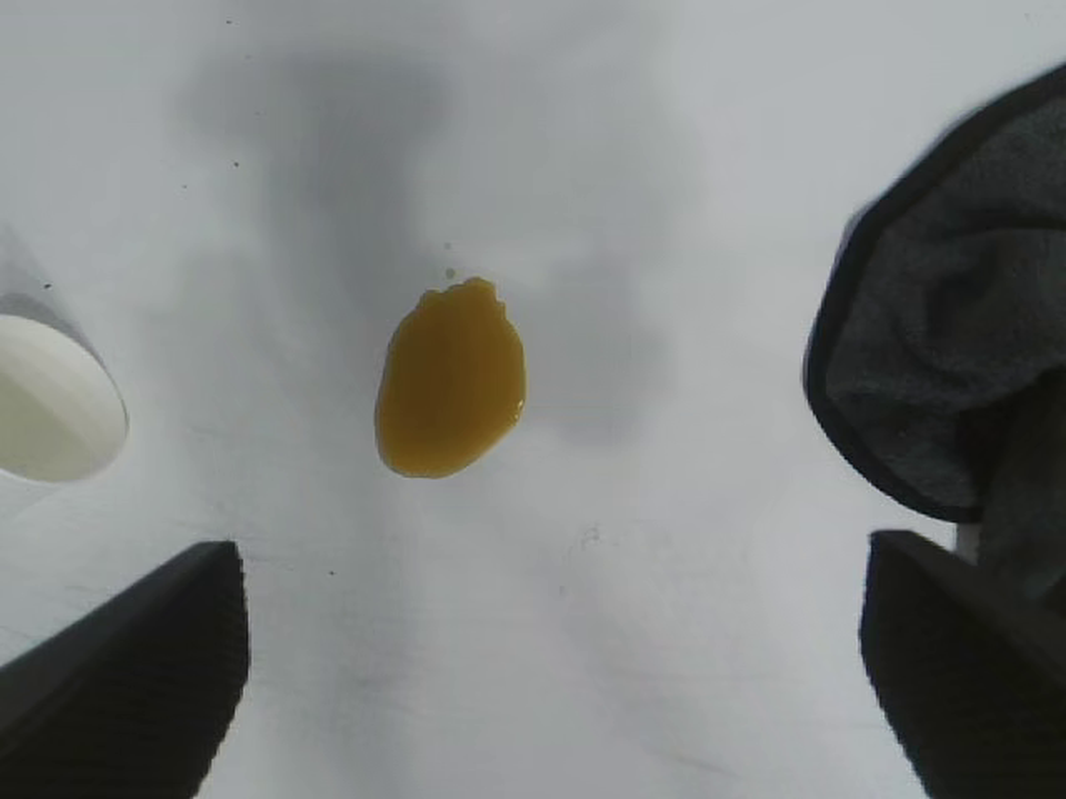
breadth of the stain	5cm
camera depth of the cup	35cm
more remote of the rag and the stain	The stain
